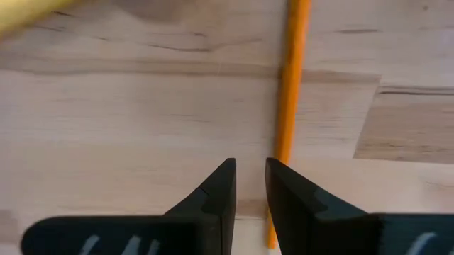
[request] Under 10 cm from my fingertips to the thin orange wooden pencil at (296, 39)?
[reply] Yes
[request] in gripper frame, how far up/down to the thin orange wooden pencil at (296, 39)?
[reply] 5.7 cm up
